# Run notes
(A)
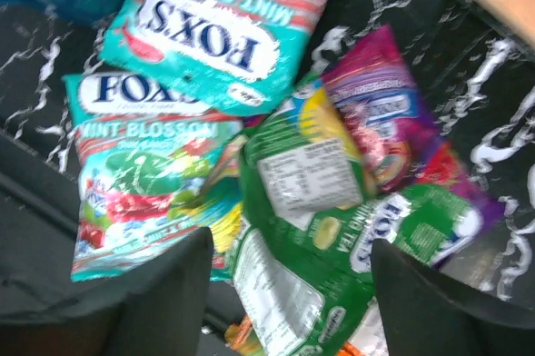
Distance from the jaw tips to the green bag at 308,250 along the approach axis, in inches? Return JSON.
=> {"value_in": 1.0}
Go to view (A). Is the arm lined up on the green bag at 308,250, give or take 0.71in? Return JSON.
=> {"value": false}
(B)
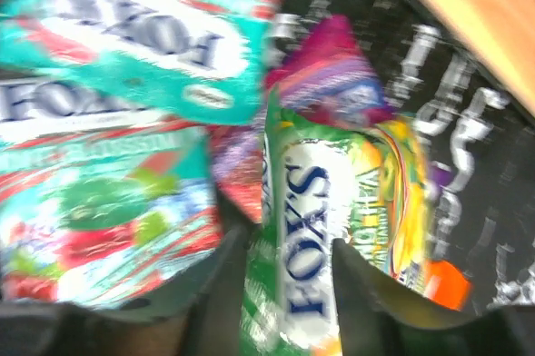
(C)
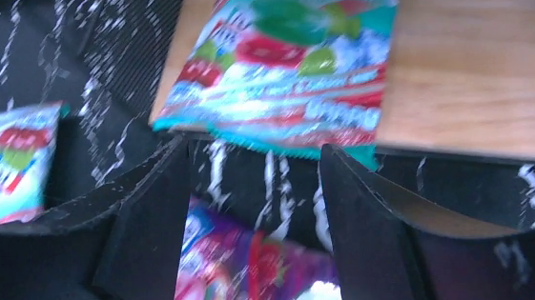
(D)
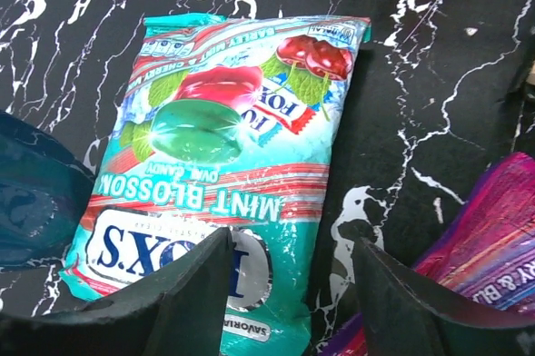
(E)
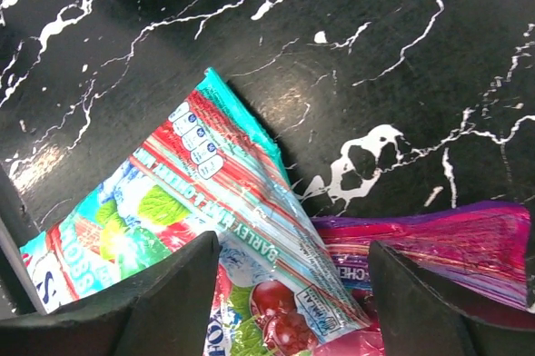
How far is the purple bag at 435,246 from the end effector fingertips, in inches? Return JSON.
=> {"value_in": 2.3}
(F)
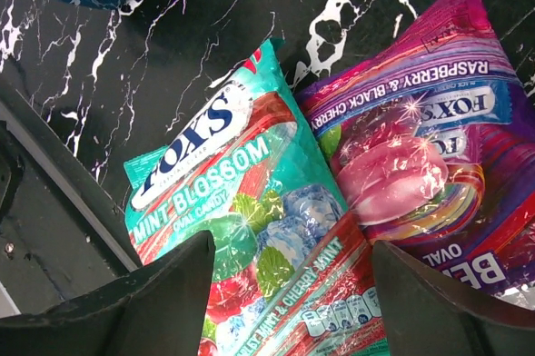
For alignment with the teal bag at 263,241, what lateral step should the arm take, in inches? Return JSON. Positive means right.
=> {"right_in": -0.4}
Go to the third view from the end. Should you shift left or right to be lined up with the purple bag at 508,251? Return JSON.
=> {"value": "right"}
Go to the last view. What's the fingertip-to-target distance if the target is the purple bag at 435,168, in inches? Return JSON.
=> {"value_in": 2.6}
